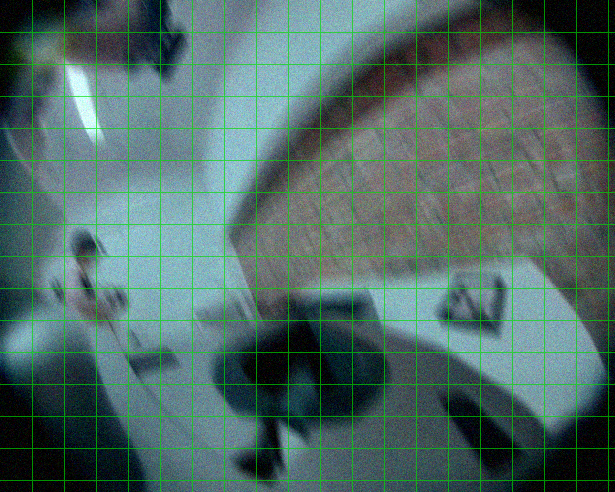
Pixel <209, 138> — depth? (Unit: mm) 1283 millimetres, roughly.
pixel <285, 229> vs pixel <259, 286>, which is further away The farther one is pixel <259, 286>.
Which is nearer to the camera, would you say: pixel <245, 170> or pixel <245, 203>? pixel <245, 170>
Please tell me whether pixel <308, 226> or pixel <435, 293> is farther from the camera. Pixel <308, 226> sits farther back.
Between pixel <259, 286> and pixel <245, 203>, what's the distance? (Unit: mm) Straight line: 912 millimetres.
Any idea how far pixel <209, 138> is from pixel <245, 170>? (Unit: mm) Around 1252 millimetres.
